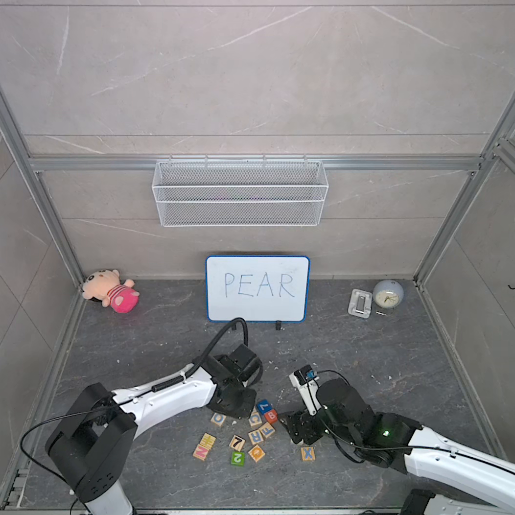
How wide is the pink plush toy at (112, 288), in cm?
19.1
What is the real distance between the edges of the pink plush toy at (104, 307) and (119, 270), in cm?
14.3
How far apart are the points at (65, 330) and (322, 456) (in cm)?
86.7
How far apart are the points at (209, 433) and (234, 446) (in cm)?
7.1
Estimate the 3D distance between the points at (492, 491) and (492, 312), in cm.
64.2
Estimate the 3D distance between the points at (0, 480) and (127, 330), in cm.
48.2
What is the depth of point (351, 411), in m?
0.594
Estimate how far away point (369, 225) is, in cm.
110.7
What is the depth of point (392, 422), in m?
0.589
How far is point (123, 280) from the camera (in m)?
1.153
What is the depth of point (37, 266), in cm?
102.6
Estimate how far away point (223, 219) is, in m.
0.974
